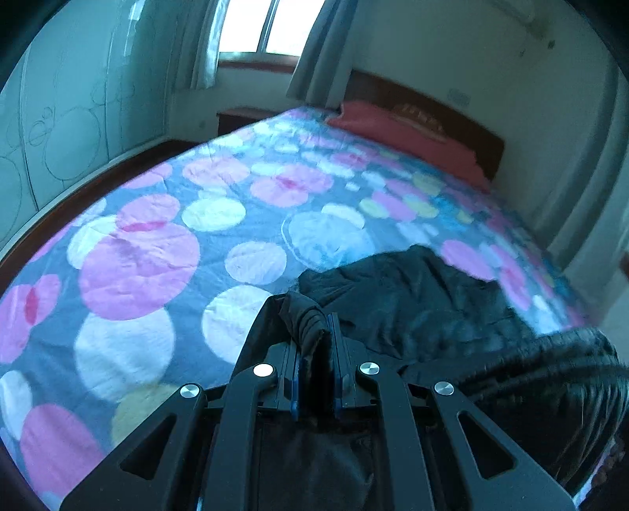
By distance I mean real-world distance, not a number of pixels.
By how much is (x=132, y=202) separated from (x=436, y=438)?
1.491 feet

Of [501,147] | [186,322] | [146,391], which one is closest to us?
[146,391]

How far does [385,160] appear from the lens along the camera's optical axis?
813 millimetres

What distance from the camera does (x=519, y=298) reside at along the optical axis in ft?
1.31

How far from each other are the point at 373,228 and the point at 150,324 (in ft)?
1.24

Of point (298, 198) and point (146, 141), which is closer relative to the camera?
point (298, 198)

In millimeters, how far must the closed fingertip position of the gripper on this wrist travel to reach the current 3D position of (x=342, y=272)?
156

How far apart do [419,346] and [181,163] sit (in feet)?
1.81

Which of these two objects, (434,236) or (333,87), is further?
(333,87)

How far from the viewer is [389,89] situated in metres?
1.20

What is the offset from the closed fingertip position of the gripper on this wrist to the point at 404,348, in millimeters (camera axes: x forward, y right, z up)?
(81, 86, -47)

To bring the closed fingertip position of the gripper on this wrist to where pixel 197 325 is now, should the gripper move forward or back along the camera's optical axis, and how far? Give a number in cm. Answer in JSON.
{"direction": "forward", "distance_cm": 7.8}

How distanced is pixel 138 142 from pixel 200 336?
2157mm

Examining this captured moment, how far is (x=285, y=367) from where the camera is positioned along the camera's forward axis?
0.262 ft

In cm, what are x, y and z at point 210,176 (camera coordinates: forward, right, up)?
(42.2, -20.9, 17.2)

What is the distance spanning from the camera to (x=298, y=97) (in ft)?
4.25

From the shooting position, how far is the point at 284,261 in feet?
1.00

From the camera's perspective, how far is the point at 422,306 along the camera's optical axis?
260 millimetres

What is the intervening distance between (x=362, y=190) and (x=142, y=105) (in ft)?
6.65

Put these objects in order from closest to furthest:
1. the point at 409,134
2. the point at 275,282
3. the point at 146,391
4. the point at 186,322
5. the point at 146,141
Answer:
the point at 146,391 → the point at 186,322 → the point at 275,282 → the point at 409,134 → the point at 146,141

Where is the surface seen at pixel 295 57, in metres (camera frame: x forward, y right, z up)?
(1.251, -0.148, 1.480)

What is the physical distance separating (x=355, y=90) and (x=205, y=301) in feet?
5.20

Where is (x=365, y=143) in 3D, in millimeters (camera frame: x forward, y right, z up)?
(962, 222, 532)

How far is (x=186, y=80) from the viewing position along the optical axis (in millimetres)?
1322

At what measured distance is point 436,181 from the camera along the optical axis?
818 millimetres

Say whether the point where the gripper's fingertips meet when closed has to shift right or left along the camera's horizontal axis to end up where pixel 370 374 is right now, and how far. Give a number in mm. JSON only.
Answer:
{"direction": "right", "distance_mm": 18}
